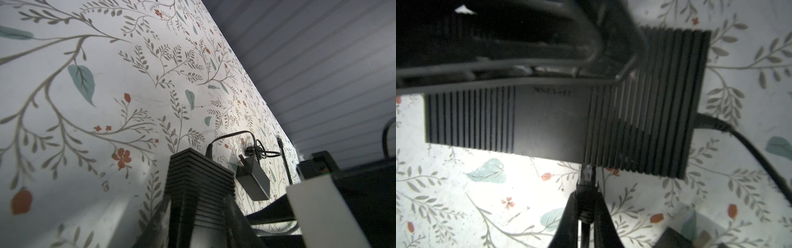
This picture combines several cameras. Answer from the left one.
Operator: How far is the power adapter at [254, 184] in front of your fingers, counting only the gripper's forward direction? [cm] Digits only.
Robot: 7.4
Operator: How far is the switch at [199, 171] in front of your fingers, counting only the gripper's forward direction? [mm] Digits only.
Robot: 24
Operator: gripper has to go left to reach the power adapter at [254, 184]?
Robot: nope
